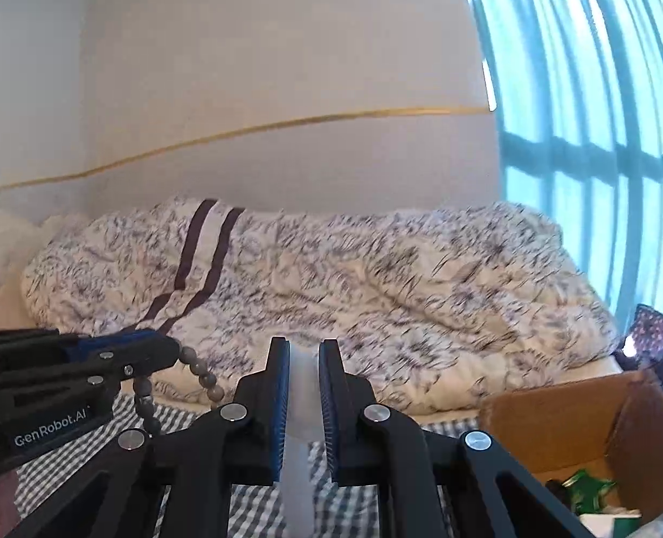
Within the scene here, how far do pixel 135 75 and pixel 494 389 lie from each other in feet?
6.12

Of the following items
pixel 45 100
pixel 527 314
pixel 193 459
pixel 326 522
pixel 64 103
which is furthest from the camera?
pixel 64 103

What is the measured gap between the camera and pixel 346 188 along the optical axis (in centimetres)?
122.7

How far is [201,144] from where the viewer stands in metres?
1.27

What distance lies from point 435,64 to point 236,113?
81.6cm

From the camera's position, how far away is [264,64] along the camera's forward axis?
1.15 meters

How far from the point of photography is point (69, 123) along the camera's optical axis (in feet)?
4.29

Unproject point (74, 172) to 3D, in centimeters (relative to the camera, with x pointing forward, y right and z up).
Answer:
(140.0, -143.0, 54.2)

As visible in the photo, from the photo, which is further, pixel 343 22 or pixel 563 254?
pixel 343 22

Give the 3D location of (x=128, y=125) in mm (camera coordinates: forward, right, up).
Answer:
(1326, -1002, 719)

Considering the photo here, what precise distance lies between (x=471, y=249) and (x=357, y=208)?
0.62 meters

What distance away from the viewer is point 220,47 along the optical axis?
1.15 metres

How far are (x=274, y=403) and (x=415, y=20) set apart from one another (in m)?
1.39

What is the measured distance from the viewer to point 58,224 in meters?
1.24

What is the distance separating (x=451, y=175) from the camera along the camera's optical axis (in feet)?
3.76

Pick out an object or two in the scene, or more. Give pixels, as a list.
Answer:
- open cardboard box (573, 412)
- bead string (201, 376)

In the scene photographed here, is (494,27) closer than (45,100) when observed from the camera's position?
Yes

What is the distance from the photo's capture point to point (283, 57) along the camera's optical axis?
1126 millimetres
